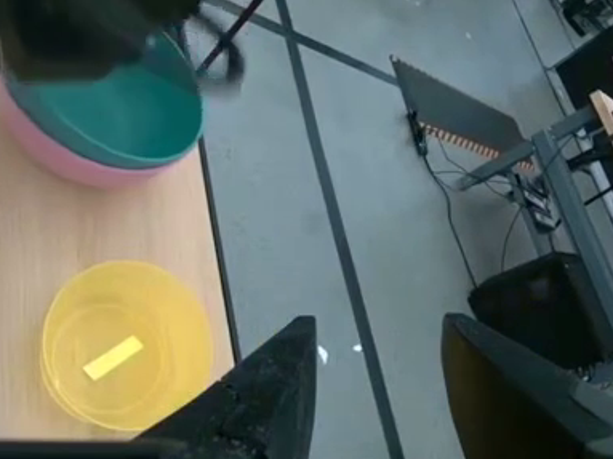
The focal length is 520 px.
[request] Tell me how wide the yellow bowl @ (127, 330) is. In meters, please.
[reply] Around 0.12 m, I'd say.
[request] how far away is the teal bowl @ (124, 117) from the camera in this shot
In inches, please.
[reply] Approximately 17 in.
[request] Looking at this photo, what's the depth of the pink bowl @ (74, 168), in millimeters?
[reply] Somewhere near 365 mm.
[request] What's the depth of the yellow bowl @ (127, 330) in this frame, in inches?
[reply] It's roughly 15 in from the lens.
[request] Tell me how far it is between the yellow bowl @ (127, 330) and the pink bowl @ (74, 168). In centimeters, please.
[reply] Straight line: 13 cm.
